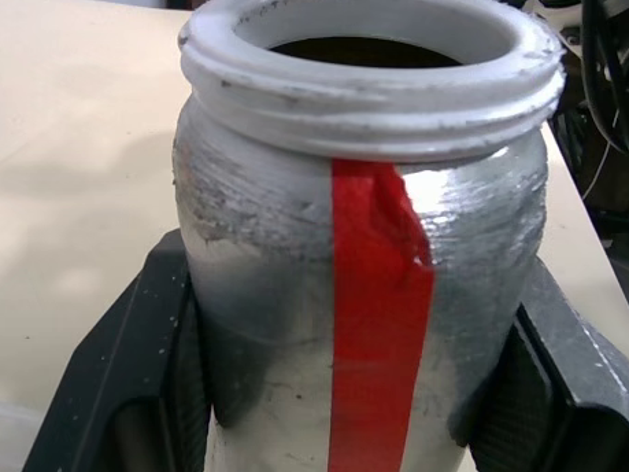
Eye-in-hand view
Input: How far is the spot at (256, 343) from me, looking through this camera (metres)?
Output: The spot at (256, 343) sits about 0.063 metres away.
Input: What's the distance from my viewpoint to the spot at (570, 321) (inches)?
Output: It's about 2.7 inches away.
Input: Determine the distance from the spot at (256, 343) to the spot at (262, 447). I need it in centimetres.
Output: The distance is about 1.9 centimetres.
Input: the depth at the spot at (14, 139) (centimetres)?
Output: About 38.4 centimetres.
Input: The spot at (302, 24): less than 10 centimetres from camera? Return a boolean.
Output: true
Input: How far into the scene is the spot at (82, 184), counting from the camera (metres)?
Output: It's about 0.348 metres away.
